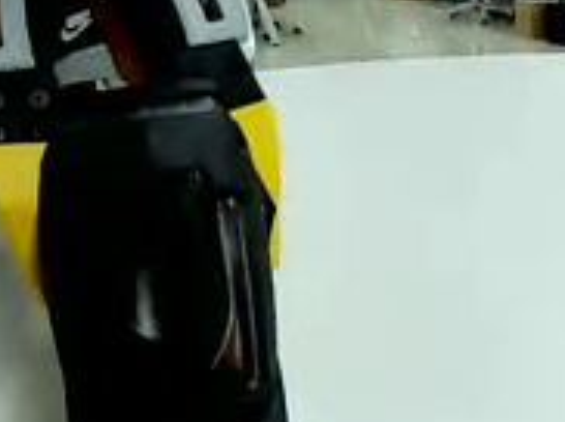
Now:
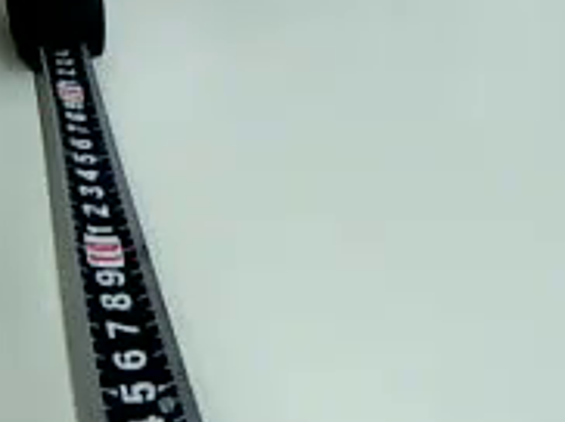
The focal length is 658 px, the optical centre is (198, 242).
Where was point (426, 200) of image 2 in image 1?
out of view
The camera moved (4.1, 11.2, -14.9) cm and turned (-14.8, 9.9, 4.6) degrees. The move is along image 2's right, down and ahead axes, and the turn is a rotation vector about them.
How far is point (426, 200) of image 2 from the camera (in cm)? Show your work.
Same point in image 1: out of view, so can't triangulate
Estimated depth: about 21.0 cm
